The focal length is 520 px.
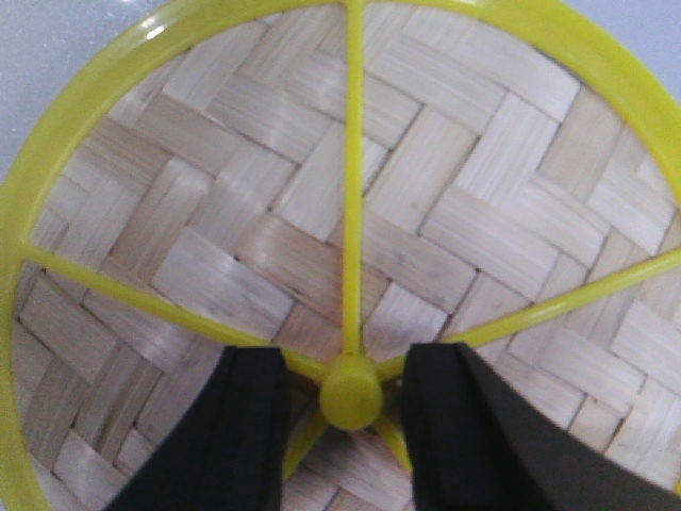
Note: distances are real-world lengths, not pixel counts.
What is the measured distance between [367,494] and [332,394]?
35mm

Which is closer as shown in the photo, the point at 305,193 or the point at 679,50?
the point at 305,193

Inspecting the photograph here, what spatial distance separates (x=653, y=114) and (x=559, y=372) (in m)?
0.072

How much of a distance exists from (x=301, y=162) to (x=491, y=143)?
48 mm

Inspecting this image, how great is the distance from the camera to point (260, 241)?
0.130 m

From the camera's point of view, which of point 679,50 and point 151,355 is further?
point 679,50

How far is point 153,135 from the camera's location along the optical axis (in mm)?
138

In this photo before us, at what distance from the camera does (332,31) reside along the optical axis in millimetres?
138

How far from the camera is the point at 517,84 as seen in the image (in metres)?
0.136

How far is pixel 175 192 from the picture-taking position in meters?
0.135

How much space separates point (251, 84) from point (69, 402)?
0.318 ft

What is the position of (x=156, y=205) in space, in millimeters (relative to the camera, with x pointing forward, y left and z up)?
(136, 47, 10)

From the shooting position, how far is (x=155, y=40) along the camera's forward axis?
142mm

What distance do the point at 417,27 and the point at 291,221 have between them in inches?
2.42

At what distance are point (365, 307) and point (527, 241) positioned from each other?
4.4 cm

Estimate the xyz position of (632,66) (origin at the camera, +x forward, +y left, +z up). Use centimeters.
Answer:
(14.0, -7.8, 4.7)

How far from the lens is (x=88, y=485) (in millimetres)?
140

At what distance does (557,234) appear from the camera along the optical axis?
132mm

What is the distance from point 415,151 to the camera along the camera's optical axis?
132mm

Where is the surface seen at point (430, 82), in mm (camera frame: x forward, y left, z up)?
(135, -24, 41)

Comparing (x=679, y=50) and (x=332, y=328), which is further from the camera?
(x=679, y=50)
